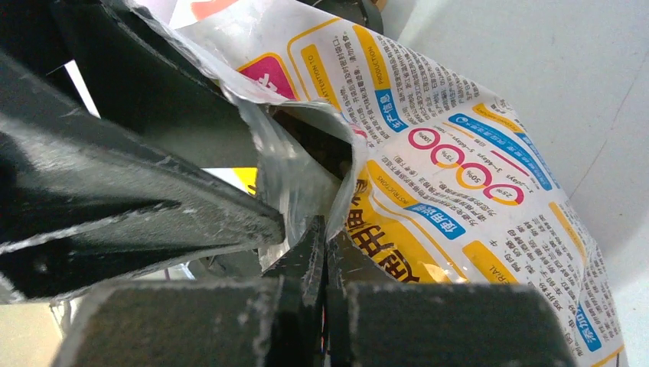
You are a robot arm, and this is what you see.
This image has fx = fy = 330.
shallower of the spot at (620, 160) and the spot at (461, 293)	spot at (461, 293)
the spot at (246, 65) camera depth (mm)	168
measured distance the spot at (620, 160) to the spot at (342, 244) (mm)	278
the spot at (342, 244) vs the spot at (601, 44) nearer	spot at (342, 244)
